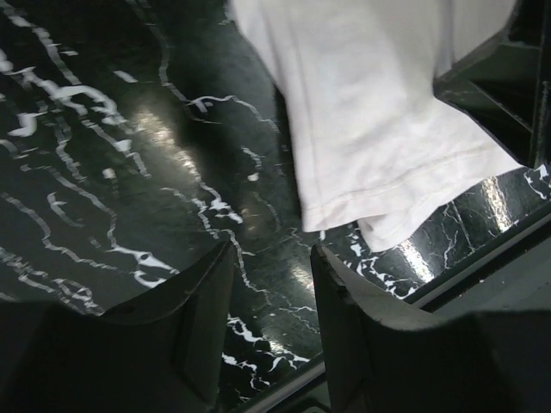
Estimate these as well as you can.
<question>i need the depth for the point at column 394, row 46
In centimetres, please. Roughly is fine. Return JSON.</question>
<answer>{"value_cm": 19}</answer>
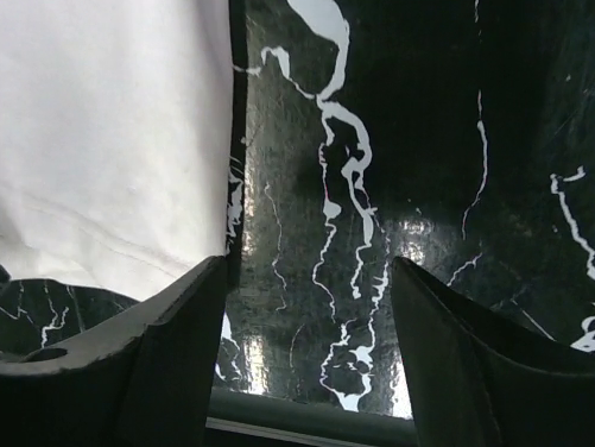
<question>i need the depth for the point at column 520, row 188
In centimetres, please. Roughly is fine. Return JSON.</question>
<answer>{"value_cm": 16}</answer>
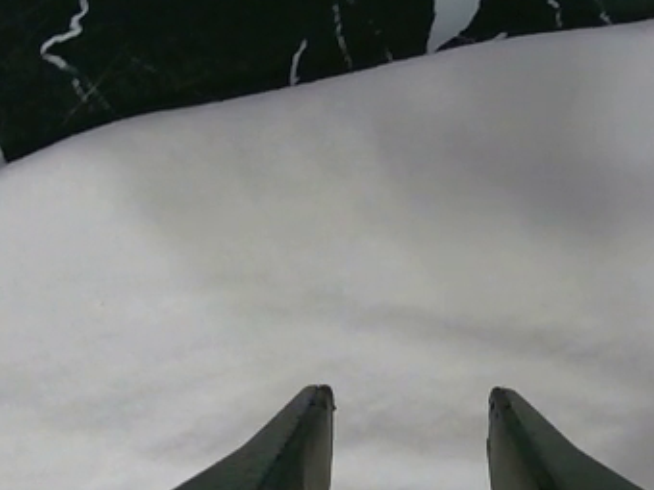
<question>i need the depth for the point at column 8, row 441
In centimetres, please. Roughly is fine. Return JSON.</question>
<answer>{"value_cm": 22}</answer>
